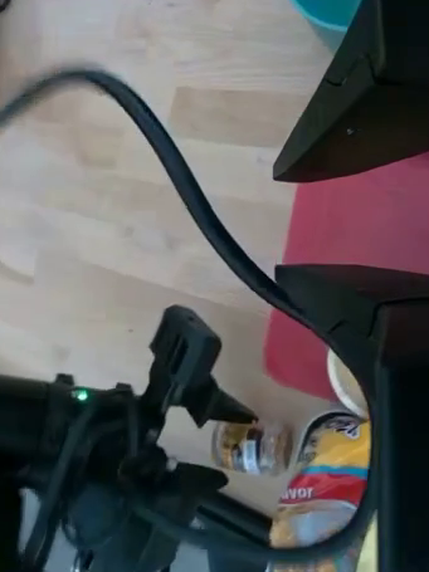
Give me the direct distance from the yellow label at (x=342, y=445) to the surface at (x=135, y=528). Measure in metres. About 0.114 m
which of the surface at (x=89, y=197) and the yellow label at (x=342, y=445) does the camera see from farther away The surface at (x=89, y=197)
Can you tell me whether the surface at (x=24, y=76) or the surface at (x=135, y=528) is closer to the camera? The surface at (x=135, y=528)
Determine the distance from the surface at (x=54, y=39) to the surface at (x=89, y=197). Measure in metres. About 0.195 m
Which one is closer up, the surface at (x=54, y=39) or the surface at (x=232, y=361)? The surface at (x=232, y=361)
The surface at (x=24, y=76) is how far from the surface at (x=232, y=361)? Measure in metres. About 0.407 m
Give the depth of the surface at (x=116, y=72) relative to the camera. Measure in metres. About 0.412 m
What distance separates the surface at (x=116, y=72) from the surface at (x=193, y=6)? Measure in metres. About 0.101 m
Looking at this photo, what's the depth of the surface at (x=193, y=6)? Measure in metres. About 0.376 m
